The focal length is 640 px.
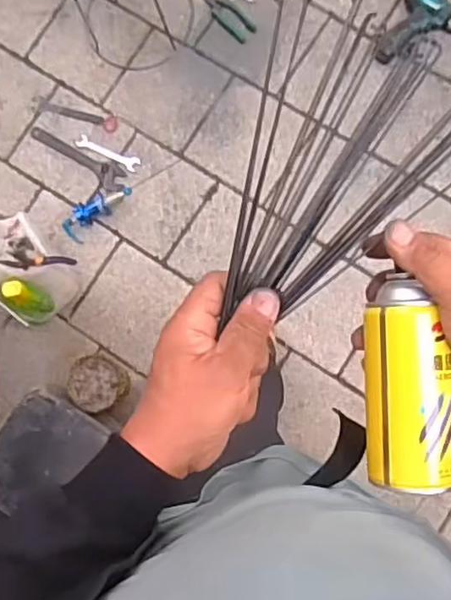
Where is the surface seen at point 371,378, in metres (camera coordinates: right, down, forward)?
(0.102, 0.056, 0.449)

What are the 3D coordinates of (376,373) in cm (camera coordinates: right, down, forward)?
(10.5, 5.2, 44.4)

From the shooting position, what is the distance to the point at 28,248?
4.265 feet

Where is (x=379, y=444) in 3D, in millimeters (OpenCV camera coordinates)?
(107, 102, 443)

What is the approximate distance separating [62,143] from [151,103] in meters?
0.242

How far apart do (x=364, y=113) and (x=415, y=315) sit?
1222mm

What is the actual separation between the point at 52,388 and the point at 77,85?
76.2cm

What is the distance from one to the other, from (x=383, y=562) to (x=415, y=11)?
4.943ft

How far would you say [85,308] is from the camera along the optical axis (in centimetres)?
153.9

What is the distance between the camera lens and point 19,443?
4.336 feet

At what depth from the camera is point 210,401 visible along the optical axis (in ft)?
1.347

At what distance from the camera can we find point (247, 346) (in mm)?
424

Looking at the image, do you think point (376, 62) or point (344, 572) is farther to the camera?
point (376, 62)

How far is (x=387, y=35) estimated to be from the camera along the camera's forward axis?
5.047ft

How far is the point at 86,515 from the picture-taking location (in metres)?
0.393

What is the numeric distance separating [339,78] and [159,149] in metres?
0.462

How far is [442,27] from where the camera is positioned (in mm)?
1513

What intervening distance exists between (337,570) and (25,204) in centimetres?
145.3

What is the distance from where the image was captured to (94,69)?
5.310ft
